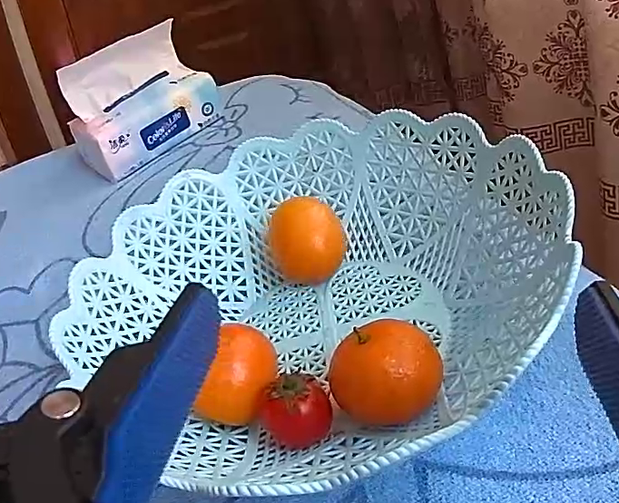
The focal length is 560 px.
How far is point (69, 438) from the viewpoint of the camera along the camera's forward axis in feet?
0.249

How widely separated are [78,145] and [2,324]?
231mm

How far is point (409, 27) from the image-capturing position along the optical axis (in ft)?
3.291

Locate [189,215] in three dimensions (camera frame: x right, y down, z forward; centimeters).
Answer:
(-6.5, -1.8, 29.5)

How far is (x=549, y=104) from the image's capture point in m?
0.750

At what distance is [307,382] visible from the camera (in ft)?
0.644

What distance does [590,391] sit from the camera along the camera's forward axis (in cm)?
18.0

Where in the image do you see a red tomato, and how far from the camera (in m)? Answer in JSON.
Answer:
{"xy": [295, 408], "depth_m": 0.190}

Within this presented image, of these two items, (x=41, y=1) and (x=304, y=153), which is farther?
(x=41, y=1)

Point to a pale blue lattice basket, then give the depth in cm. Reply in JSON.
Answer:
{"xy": [472, 188], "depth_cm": 25.0}

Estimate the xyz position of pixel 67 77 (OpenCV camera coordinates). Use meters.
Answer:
(-0.217, -0.142, 0.442)

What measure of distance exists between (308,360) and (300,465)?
0.200ft

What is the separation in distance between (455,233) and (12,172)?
507mm

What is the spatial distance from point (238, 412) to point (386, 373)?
6.0 cm

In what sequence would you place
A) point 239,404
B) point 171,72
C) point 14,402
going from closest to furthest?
1. point 239,404
2. point 14,402
3. point 171,72

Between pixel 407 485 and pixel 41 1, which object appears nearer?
pixel 407 485

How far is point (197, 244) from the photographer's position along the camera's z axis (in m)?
0.293

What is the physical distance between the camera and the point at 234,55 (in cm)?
139.6

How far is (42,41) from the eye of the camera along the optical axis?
4.257 ft
